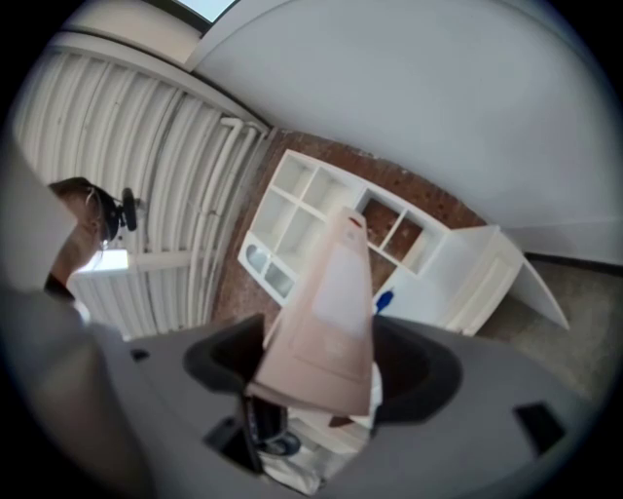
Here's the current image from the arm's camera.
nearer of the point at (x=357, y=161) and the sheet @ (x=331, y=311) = sheet @ (x=331, y=311)
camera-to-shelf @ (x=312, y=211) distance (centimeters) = 87.0
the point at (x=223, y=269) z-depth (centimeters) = 189.9
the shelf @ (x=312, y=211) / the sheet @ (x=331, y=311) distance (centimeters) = 82.4
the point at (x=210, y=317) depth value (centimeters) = 220.1
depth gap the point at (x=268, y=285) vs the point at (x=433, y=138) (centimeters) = 62.7
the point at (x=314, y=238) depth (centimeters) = 115.4
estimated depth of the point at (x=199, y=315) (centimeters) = 194.4
